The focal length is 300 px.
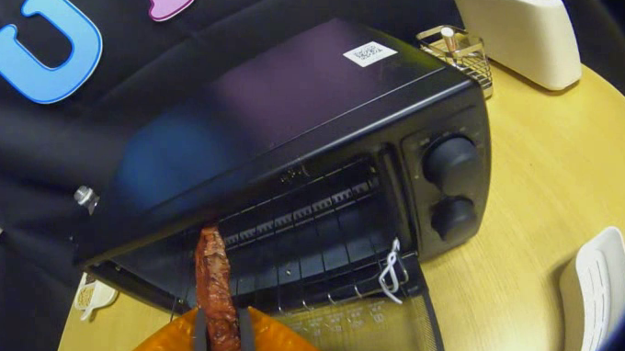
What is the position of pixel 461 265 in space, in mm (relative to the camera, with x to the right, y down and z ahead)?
(152, 92, 255)

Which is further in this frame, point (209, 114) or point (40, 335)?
point (40, 335)

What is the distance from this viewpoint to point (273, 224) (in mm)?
336

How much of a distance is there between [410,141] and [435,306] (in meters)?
0.185

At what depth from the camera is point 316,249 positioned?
0.304 metres

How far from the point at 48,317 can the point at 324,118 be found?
0.943m

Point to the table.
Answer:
(523, 232)

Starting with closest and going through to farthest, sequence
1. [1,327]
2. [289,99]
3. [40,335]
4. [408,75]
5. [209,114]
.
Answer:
1. [408,75]
2. [289,99]
3. [209,114]
4. [1,327]
5. [40,335]

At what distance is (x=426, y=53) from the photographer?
173 millimetres

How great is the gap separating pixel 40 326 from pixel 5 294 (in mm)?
149

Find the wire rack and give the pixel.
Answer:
[303, 251]

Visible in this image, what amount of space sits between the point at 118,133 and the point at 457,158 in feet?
2.330

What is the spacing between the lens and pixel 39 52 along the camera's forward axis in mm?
413

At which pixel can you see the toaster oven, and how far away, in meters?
(303, 150), 0.157 meters

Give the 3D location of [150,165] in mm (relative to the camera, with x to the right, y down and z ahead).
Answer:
(-142, -11, 238)

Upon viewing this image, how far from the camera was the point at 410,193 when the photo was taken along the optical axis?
189mm

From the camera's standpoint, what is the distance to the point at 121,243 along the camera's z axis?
0.175 meters

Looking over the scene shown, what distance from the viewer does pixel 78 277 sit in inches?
26.10

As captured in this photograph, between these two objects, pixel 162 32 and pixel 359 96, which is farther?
pixel 162 32

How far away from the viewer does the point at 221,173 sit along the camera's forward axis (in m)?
0.175
